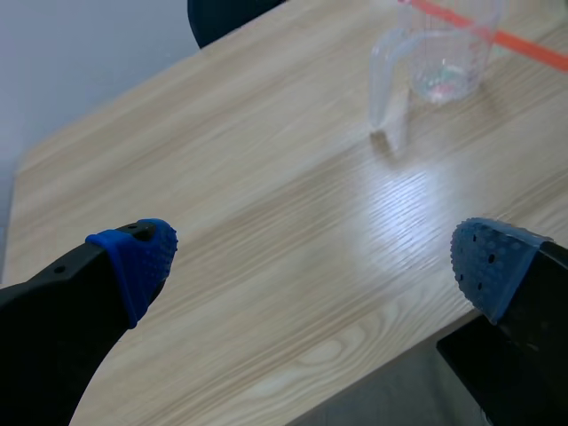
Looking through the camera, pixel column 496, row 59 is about 38.2 cm away.
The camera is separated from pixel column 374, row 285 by 27.9 cm.
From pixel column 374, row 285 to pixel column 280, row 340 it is 8.7 cm.
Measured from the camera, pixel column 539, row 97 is 33.5 cm away.
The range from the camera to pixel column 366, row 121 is 38.7 cm.
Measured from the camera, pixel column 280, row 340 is 27.6 cm away.
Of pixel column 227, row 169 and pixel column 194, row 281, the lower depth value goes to pixel column 194, row 281.
